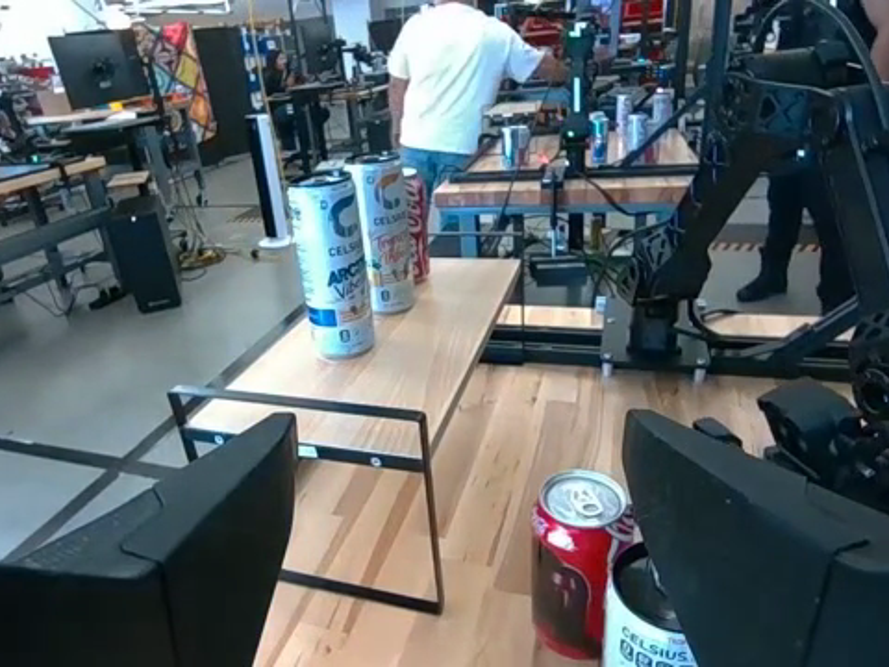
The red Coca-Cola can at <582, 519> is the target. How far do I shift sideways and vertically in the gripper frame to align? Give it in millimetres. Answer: right: 97; down: 176
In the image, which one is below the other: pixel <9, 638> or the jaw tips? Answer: pixel <9, 638>
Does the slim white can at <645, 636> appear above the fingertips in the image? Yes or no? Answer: no
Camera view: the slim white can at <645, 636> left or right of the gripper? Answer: right
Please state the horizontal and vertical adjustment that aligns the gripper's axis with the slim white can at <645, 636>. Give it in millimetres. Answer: right: 96; down: 160
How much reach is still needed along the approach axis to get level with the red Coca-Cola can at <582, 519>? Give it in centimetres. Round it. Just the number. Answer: 21
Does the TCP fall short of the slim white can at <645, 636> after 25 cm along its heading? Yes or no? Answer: no
